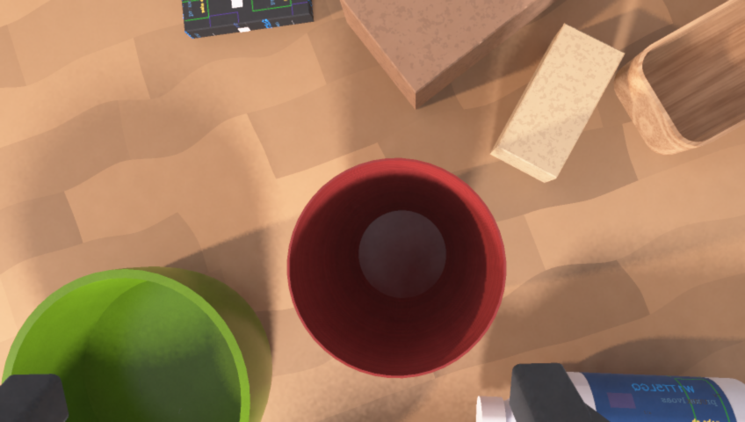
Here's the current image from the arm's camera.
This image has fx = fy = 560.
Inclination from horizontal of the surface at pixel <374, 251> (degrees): 0°
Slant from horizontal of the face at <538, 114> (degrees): 0°
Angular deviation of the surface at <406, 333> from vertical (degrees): 8°
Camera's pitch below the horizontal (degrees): 85°
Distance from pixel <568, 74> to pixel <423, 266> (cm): 14.4 centimeters
